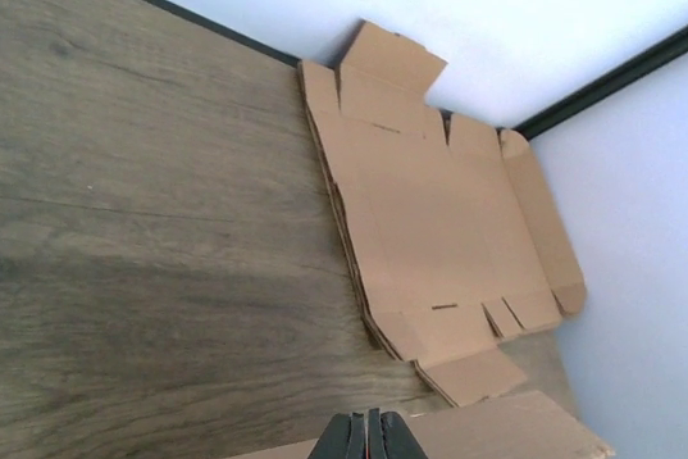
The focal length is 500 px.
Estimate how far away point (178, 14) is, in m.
0.515
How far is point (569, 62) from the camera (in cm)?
79.5
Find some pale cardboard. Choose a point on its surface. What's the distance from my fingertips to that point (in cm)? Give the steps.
Where the fingertips would meet: pixel (367, 441), depth ~ 9.5 cm
Pale cardboard: pixel (451, 276), depth ~ 67.0 cm
Ahead = object depth - fingertip depth = 67.0 - 9.5 = 57.5 cm
Right of the fingertips ~ 11.6 cm
Down from the fingertips ~ -1.1 cm
Distance = sqrt(ahead**2 + right**2 + down**2) = sqrt(57.5**2 + 11.6**2 + (-1.1)**2) = 58.7 cm
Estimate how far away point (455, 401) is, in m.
0.522
